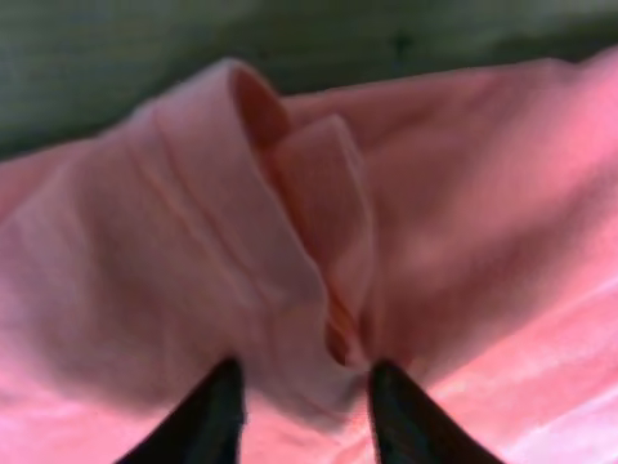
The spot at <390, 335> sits 0.099 m from the camera.
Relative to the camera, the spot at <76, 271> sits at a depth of 0.095 m.
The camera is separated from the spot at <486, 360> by 0.102 m.
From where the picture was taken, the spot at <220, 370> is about 0.084 m away.
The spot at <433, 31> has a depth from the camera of 0.099 m.
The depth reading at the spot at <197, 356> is 0.098 m.
